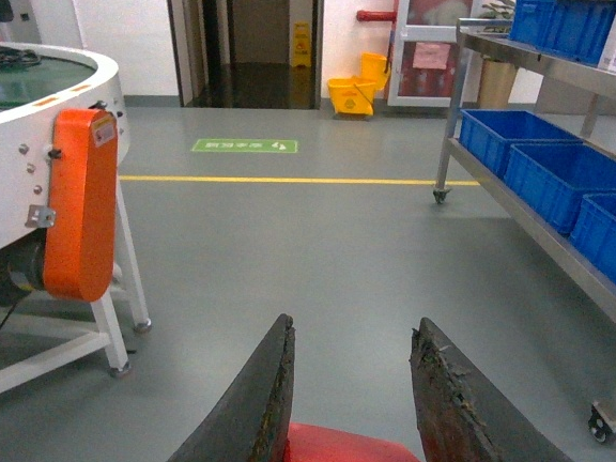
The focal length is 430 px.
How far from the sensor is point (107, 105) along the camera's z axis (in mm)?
1185

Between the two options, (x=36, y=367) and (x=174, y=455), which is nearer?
(x=174, y=455)

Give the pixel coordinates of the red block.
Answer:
[355, 460]

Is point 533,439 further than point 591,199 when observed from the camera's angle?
No

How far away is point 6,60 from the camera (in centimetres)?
155.2

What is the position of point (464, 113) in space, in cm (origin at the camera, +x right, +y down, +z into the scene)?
(76.4, -57.2, 210.7)

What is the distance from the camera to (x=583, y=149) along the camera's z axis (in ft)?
5.68

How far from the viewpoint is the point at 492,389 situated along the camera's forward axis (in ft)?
0.25

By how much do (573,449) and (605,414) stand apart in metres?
0.13

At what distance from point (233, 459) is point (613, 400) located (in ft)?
4.67

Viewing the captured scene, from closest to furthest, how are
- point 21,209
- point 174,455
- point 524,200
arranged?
point 174,455, point 21,209, point 524,200

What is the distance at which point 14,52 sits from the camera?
1653mm

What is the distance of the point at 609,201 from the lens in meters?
1.34

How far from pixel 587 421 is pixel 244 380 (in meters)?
1.53

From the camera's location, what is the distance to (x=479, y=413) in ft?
0.23

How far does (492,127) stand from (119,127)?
5.681ft

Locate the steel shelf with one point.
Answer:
(452, 111)

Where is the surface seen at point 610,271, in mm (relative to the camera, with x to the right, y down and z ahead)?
(849, 113, 1202)

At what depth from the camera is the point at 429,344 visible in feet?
0.28
